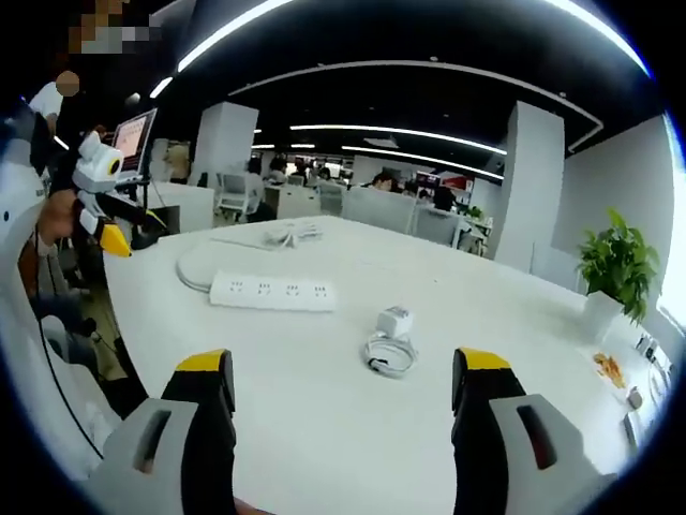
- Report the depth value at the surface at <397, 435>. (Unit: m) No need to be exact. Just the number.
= 0.16
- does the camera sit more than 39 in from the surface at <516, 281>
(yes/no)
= No.
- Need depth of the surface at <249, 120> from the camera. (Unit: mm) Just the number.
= 4060
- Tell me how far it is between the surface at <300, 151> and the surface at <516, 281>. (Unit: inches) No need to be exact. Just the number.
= 209
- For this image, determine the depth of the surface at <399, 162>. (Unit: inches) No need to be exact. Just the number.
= 191
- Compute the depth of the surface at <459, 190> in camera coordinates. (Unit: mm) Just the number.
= 4558
